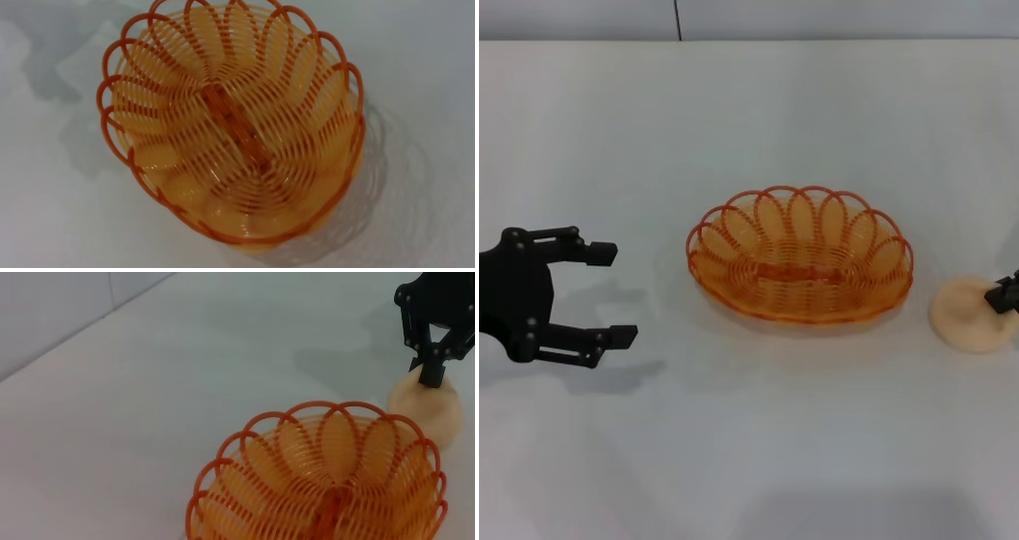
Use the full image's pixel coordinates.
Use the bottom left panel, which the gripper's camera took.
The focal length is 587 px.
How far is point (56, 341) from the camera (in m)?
0.560
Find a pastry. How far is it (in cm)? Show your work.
Position in the image: (429, 411)
Opposite edges: (401, 381), (461, 427)
Size in the image = √((461 − 401)² + (427 − 381)²) = 76 px
Real size ≈ 5.7 cm
Depth = focal length × real size / size in the image = 587 × 5.7 / 76 = 44.0 cm
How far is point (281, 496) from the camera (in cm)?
36.3
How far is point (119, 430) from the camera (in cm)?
44.7
